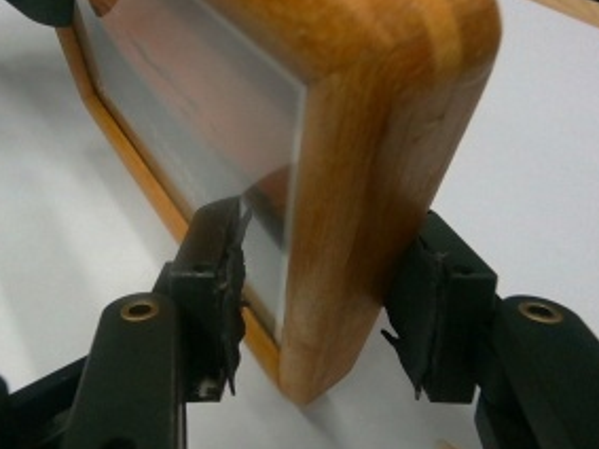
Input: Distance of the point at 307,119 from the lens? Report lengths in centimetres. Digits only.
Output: 6
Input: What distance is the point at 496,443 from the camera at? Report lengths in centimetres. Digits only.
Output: 7
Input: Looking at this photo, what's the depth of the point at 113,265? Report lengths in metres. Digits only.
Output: 0.18
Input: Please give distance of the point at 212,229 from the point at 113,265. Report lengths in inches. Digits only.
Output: 4
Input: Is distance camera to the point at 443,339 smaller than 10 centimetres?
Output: Yes.
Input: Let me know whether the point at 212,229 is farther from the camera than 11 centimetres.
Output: No.
